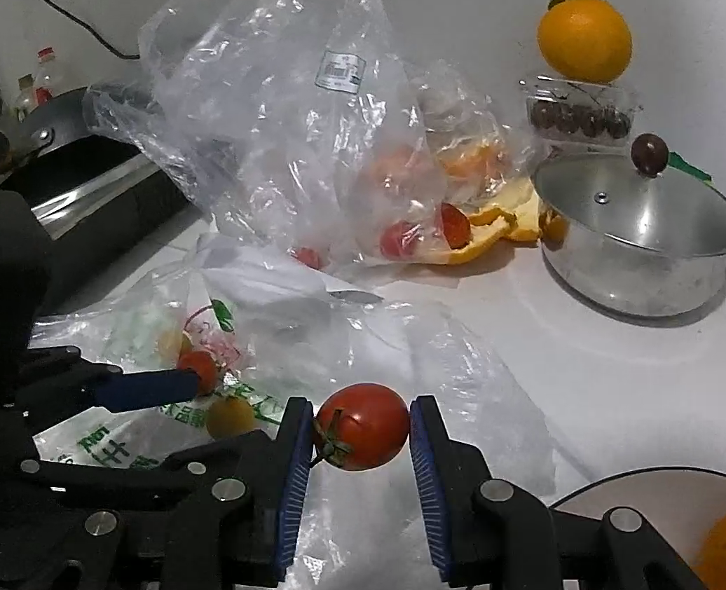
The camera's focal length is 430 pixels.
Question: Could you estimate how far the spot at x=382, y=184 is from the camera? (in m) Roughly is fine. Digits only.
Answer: 0.29

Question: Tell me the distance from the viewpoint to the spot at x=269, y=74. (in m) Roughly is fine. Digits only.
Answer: 0.27

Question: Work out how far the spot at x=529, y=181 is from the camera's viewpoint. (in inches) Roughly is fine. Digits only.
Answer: 14

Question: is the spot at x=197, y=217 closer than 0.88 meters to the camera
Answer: yep

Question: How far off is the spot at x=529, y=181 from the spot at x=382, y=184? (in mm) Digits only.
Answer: 152

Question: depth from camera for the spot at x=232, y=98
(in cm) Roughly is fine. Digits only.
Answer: 27

